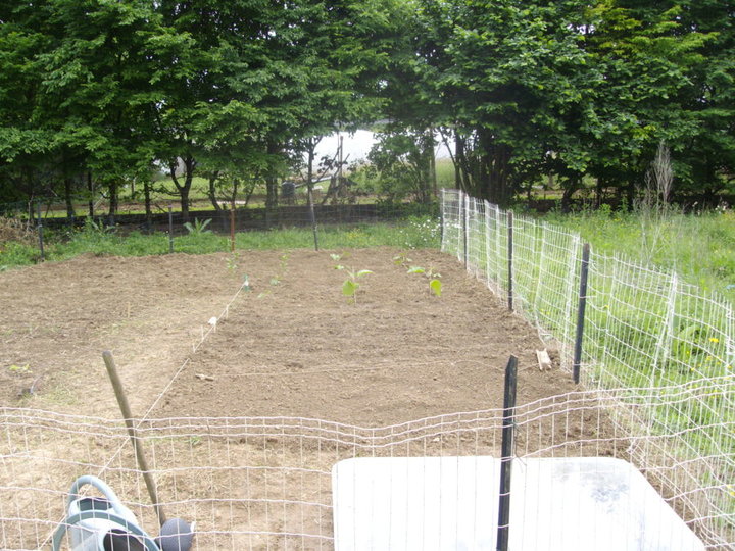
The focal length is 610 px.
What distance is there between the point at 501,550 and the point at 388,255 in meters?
7.64

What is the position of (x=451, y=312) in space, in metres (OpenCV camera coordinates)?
(0.86, 0.38, 6.22)

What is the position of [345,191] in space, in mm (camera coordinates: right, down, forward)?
(-486, -1866, 13445)

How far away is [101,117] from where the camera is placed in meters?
10.9

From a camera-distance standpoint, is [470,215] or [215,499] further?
[470,215]

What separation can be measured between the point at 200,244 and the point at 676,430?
28.6ft

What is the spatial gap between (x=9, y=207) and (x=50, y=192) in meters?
0.92

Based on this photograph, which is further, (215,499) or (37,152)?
(37,152)

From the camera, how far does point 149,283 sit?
8.05m

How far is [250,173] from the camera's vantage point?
1184 centimetres

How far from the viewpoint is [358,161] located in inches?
530

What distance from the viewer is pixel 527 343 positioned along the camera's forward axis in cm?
518

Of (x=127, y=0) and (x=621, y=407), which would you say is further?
(x=127, y=0)

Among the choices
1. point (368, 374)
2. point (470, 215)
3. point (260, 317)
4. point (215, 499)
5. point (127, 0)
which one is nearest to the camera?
point (215, 499)

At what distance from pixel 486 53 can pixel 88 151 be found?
777cm

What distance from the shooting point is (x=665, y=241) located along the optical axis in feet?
25.7

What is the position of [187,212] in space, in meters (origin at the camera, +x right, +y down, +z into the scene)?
(-3.74, -1.30, 12.61)

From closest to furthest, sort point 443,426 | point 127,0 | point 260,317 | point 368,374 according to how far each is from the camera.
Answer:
point 443,426 < point 368,374 < point 260,317 < point 127,0

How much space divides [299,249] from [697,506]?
27.3 feet

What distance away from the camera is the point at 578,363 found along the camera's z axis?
4352 millimetres

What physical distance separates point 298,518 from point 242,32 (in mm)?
10909

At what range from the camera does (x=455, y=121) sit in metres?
12.4

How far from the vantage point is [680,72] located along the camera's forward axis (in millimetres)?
11344
